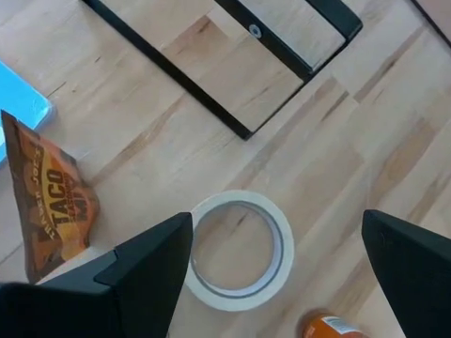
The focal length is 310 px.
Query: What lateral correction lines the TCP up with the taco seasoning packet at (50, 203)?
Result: Left by 11.9 centimeters
